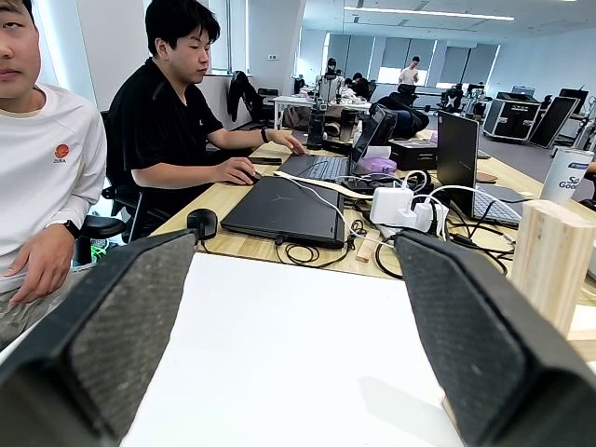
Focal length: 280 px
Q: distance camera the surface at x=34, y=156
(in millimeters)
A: 615 mm.
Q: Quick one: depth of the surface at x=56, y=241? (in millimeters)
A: 623 mm.
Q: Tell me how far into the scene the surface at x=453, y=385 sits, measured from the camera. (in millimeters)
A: 69 mm.
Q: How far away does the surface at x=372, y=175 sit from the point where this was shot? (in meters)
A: 0.901 m.
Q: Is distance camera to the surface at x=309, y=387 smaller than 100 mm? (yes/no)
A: No.
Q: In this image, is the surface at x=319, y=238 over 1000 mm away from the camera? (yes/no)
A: No.
